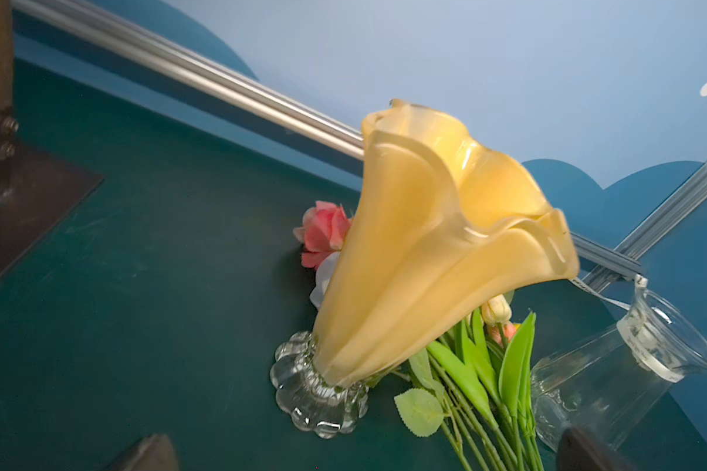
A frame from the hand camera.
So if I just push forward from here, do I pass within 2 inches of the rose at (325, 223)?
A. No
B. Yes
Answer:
A
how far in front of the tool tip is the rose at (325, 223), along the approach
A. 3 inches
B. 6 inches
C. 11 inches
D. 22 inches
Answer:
C
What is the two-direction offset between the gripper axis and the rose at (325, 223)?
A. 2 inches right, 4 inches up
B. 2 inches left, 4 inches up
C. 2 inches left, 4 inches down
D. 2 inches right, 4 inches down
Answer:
C
